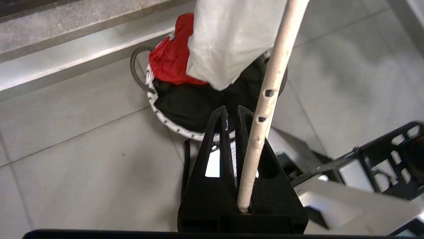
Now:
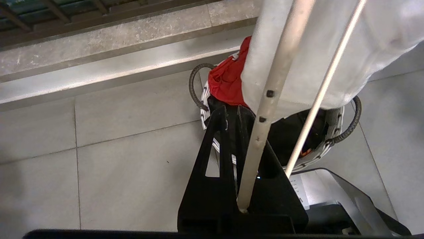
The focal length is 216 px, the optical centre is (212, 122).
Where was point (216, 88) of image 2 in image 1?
[159, 70]
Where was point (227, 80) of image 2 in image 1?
[168, 60]
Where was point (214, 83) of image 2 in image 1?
[156, 65]
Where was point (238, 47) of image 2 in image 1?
[173, 28]
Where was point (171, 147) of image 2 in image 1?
[123, 139]
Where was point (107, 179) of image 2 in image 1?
[59, 187]
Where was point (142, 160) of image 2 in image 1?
[95, 159]
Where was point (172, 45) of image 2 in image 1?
[103, 33]
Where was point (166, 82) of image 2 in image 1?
[103, 73]
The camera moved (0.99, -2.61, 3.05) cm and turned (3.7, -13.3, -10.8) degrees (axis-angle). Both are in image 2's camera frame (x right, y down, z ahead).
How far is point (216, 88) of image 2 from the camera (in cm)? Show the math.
In image 1: (159, 70)
Lens distortion: small
Corrected for the turn = (159, 70) rotated by (-3.7, 13.3, 10.8) degrees = (219, 82)
Shift in y = 82 − 88 = -6 px, too small to triangulate
Estimated depth ≈ 62.9 cm
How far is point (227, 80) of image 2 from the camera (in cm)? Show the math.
In image 1: (168, 60)
Lens distortion: small
Corrected for the turn = (168, 60) rotated by (-3.7, 13.3, 10.8) degrees = (229, 73)
Shift in y = 73 − 80 = -7 px, too small to triangulate
Estimated depth ≈ 60.5 cm
